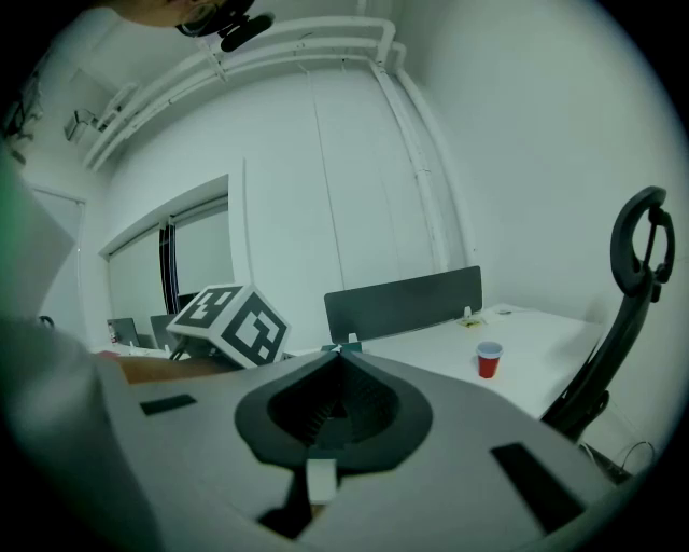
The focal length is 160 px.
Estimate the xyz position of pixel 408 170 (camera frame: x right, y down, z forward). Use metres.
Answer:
(0.385, -0.610, 0.836)

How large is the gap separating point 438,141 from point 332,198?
811 millimetres

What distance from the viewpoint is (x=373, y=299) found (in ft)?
2.306

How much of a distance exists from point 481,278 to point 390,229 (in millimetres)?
612

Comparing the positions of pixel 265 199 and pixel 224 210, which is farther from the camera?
pixel 224 210

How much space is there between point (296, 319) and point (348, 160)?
92.4cm

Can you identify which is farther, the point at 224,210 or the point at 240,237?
the point at 224,210

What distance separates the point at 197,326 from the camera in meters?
0.094

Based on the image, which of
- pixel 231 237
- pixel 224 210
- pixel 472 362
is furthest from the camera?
pixel 224 210

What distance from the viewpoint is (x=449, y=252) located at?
2.505 ft

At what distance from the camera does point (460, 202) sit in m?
0.785

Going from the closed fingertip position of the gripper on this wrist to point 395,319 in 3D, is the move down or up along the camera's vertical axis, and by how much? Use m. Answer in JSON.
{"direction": "down", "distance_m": 0.158}

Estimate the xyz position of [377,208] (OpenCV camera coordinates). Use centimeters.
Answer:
(18.0, -34.7, 82.6)

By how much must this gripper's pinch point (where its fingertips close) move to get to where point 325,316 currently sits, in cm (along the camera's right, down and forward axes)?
(-8.4, 16.5, 70.4)

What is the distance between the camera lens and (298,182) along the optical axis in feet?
2.646

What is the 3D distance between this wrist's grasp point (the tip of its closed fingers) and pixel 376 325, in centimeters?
64.9

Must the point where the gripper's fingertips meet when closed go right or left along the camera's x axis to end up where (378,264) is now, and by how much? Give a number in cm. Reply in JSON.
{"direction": "right", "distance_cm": 18.6}

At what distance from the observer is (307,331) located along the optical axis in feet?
2.648

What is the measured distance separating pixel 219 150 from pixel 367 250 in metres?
1.207

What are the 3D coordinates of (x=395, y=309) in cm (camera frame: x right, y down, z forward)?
(23.6, 16.5, 71.0)

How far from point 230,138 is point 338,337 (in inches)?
56.26

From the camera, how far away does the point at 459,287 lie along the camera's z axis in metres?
0.718

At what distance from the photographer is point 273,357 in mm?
128

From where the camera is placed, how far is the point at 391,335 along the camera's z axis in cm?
72.2

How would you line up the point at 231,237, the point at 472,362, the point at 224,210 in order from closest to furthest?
1. the point at 472,362
2. the point at 231,237
3. the point at 224,210

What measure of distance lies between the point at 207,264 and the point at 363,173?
3.881ft
